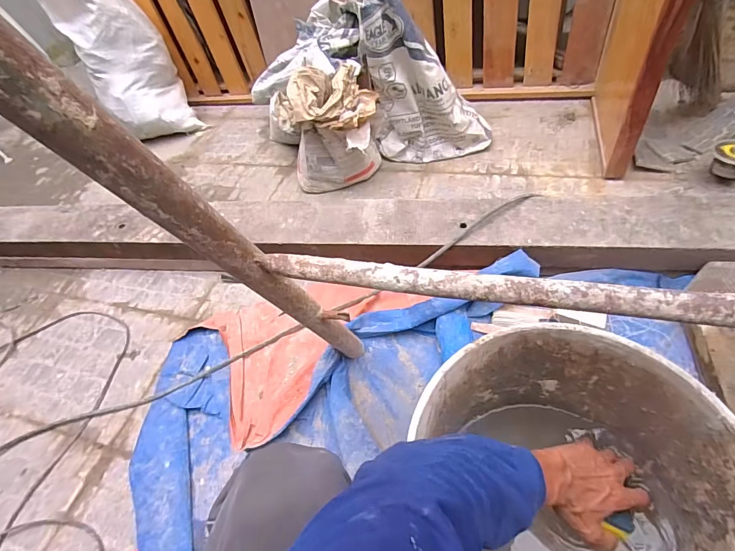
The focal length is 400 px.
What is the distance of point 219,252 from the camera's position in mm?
376

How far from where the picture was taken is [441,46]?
1.246 m

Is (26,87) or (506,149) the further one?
(506,149)

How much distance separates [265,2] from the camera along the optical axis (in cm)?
126.5

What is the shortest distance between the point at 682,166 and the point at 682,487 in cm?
84.9

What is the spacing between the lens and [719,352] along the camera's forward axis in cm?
62.0

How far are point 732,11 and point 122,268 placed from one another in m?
1.754

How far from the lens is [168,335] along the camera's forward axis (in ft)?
3.113

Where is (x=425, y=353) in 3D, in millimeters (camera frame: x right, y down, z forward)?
(115, 154, 792)

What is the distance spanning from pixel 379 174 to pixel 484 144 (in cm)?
31.7

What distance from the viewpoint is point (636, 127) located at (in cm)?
86.3

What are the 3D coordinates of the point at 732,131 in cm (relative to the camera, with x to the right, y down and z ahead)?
(91.7, -36.4, 97.6)

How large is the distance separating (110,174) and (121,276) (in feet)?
3.223

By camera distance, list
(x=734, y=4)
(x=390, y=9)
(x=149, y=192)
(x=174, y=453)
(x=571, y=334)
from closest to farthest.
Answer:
(x=149, y=192)
(x=571, y=334)
(x=174, y=453)
(x=390, y=9)
(x=734, y=4)

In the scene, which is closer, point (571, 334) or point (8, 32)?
point (8, 32)

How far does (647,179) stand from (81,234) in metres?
1.453

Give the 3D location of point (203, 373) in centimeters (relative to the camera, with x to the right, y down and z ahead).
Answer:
(-35.0, 20.8, 85.9)

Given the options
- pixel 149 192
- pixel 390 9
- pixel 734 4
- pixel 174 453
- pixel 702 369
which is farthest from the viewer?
pixel 734 4

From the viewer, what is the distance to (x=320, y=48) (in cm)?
114.9

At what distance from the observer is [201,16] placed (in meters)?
1.393

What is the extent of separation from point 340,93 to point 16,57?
2.671 ft

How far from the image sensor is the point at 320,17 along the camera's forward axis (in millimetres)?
1191
